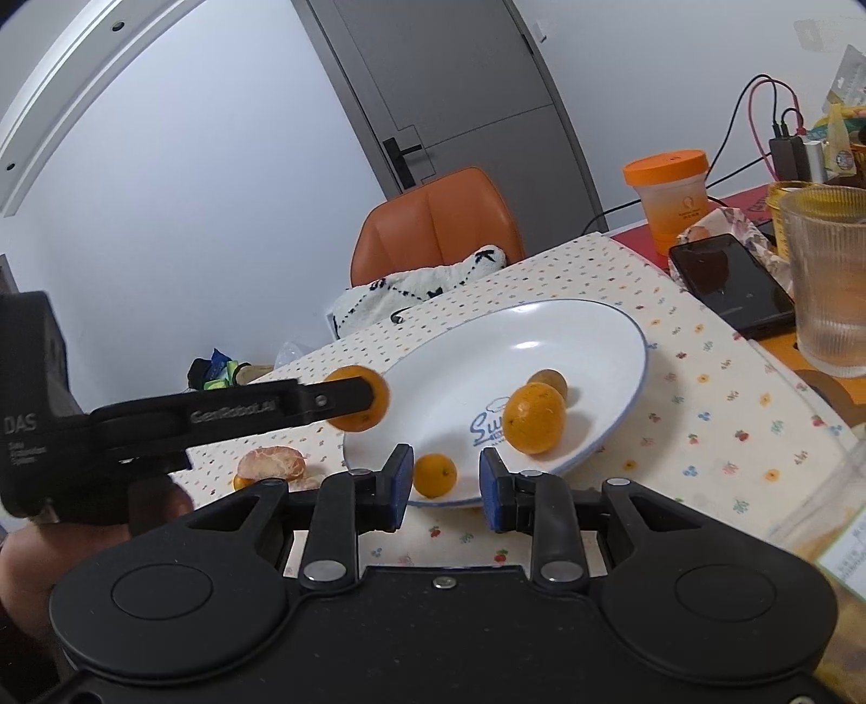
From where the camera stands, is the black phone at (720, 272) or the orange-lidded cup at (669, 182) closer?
The black phone
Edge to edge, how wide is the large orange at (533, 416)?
34 millimetres
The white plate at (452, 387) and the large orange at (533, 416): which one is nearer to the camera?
The large orange
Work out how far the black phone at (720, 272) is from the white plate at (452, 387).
253 millimetres
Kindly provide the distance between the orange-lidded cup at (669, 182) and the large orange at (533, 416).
308 millimetres
